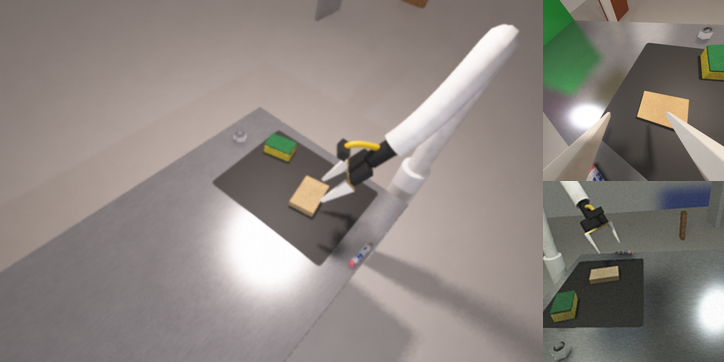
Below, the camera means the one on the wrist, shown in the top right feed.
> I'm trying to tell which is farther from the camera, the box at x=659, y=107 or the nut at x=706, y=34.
That would be the nut.
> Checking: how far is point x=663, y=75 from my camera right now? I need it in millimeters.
Its depth is about 255 millimetres.
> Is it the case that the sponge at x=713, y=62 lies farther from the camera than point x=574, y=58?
No
